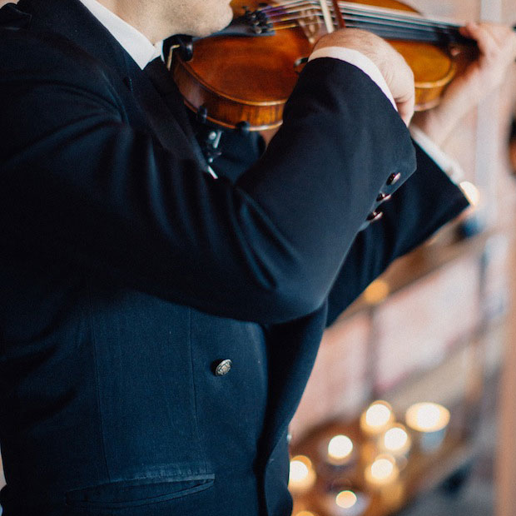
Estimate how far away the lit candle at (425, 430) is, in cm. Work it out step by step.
Opposite edges: (427, 402), (427, 452)
Physical size ≈ 17.7 cm
Size in pixels = 452 - 402 = 50 px
Focal length ≈ 800 px
Distance = focal length × physical size / size in pixels = 800 × 17.7 / 50 = 283.2 cm
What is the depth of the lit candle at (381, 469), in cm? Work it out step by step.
Opposite edges: (364, 471), (399, 471)
Physical size ≈ 11.4 cm
Size in pixels = 399 - 364 = 35 px
Distance = focal length × physical size / size in pixels = 800 × 11.4 / 35 = 260.6 cm
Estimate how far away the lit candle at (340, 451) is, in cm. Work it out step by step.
Opposite edges: (340, 434), (340, 465)
Physical size ≈ 10.0 cm
Size in pixels = 465 - 434 = 31 px
Distance = focal length × physical size / size in pixels = 800 × 10.0 / 31 = 258.1 cm
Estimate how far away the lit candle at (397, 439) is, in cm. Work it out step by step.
Opposite edges: (397, 424), (397, 459)
Physical size ≈ 11.7 cm
Size in pixels = 459 - 424 = 35 px
Distance = focal length × physical size / size in pixels = 800 × 11.7 / 35 = 267.4 cm
